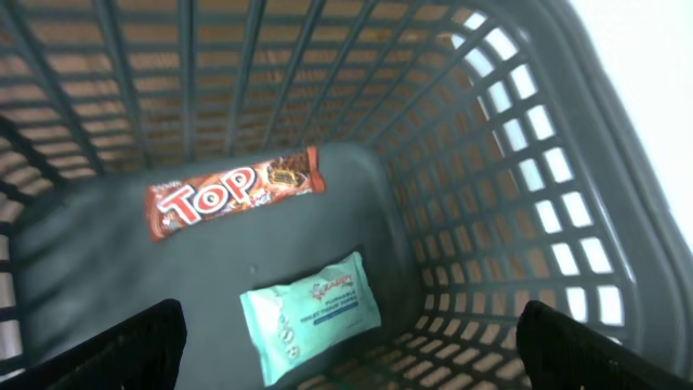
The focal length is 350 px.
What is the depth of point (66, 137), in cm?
24.5
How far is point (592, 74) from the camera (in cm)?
23.0
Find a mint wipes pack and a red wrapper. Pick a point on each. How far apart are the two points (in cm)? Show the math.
Mint wipes pack: at (306, 314), depth: about 33.0 cm
Red wrapper: at (184, 202), depth: about 32.3 cm
Gap across the image: about 15.4 cm
Depth gap = 33.0 - 32.3 = 0.7 cm
Total distance = sqrt(gap across the image^2 + depth gap^2) = sqrt(15.4^2 + 0.7^2) = 15.4 cm
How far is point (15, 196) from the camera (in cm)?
26.9
